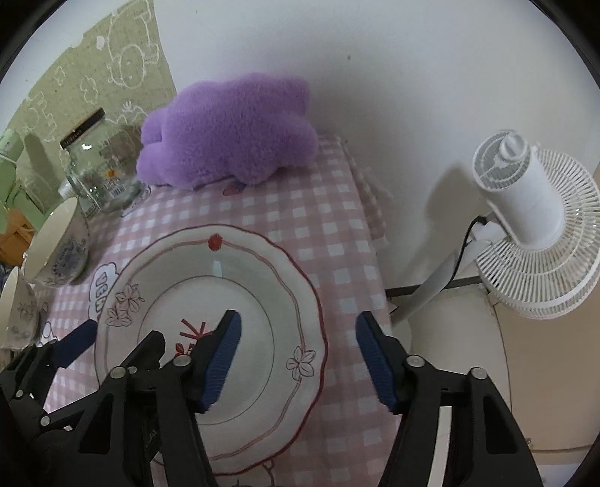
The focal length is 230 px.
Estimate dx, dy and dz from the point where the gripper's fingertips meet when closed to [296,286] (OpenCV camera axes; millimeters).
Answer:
(-2, -18, 10)

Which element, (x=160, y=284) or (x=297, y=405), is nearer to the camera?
(x=297, y=405)

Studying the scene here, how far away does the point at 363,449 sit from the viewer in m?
0.105

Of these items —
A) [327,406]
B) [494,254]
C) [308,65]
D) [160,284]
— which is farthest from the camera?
[494,254]

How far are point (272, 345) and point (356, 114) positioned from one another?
0.304 meters

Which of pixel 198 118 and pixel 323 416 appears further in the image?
pixel 198 118

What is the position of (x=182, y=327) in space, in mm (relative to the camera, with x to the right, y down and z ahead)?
(-89, 55, 156)

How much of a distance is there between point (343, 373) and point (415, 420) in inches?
3.61

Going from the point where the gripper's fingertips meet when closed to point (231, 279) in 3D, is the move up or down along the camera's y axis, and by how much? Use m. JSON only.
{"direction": "up", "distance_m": 0.020}

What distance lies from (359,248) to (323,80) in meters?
0.223

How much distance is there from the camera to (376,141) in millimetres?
310

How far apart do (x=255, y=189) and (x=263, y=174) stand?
0.060 feet

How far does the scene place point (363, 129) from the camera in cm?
29.2

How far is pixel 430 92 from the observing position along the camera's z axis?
227mm

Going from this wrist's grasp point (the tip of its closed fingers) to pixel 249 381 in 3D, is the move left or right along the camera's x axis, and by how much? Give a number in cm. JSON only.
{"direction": "left", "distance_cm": 3.3}

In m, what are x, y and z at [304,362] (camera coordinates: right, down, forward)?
(0.004, 0.057, 0.116)

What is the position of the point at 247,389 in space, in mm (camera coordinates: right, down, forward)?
(-34, 89, 133)

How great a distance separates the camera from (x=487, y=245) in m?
0.264

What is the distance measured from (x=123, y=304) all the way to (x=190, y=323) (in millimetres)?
61

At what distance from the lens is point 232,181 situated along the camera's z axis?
244mm

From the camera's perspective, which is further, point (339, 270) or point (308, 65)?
point (308, 65)

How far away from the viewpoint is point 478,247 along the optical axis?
272mm

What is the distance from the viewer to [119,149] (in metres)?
0.205

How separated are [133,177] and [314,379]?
31.2 cm

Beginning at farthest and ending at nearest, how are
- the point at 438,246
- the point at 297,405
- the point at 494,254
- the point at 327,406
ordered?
the point at 438,246, the point at 494,254, the point at 327,406, the point at 297,405

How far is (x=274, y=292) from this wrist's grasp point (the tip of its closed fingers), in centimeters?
2.8

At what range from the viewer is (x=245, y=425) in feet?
0.382
